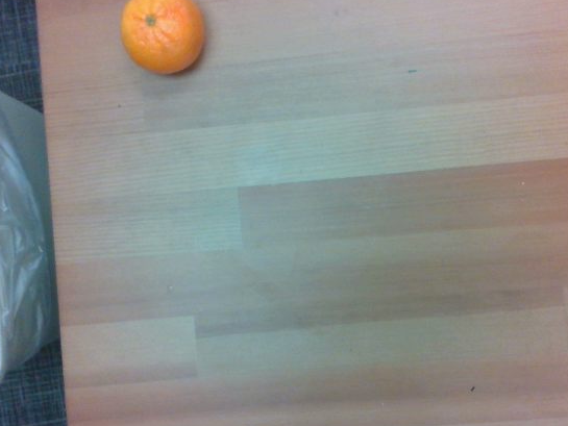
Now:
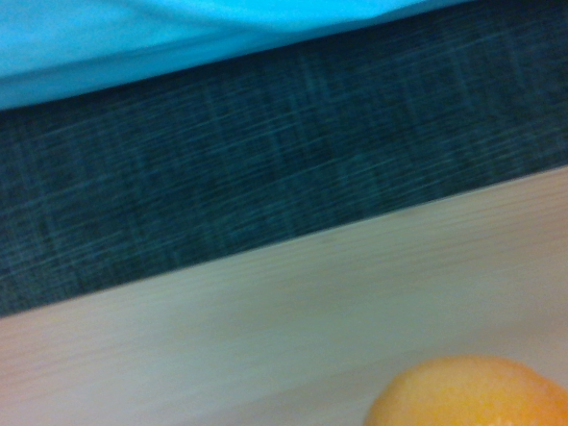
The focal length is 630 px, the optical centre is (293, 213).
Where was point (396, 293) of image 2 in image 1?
out of view
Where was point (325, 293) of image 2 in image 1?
out of view
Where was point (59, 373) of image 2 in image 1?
out of view
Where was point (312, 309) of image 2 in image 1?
out of view
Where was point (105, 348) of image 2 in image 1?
out of view
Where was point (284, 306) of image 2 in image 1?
out of view
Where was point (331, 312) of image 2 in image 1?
out of view
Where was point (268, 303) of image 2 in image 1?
out of view
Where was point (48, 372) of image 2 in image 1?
out of view
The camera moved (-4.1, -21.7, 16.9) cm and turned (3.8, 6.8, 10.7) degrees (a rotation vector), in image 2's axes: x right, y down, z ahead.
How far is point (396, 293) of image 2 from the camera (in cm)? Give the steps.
Match in image 1: out of view, so can't triangulate
Depth by eye ~ 30.4 cm
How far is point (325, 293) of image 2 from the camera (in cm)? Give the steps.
Match in image 1: out of view, so can't triangulate
Depth by eye ~ 30.4 cm
